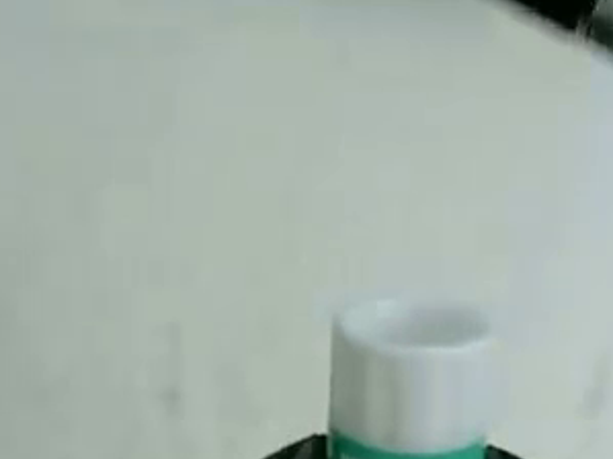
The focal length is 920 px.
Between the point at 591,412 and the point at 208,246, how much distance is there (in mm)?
187

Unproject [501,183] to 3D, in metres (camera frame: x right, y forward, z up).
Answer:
(0.096, 0.453, 0.023)

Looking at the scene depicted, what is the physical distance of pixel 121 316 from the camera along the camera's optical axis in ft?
1.229

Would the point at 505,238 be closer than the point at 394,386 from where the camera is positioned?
No

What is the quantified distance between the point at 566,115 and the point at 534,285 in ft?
0.348

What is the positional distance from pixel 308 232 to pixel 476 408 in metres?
0.293

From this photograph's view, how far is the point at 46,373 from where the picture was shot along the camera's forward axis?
0.357m

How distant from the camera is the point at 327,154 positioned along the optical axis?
0.434 metres

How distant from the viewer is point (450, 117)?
462mm

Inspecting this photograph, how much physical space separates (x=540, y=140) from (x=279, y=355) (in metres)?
0.186

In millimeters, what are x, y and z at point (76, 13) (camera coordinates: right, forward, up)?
(-99, 435, 93)

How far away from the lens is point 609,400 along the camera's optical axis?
1.352 feet

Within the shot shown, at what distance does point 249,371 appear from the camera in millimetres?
376

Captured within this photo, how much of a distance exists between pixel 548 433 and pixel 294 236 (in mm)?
143

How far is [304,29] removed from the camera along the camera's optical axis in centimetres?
46.3

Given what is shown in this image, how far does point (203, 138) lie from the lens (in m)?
0.422

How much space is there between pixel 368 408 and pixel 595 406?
1.042ft

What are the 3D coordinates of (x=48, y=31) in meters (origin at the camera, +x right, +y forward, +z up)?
(-0.109, 0.427, 0.083)

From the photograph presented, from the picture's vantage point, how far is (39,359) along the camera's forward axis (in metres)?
0.359

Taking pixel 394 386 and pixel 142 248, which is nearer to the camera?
pixel 394 386

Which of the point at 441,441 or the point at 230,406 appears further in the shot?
the point at 230,406
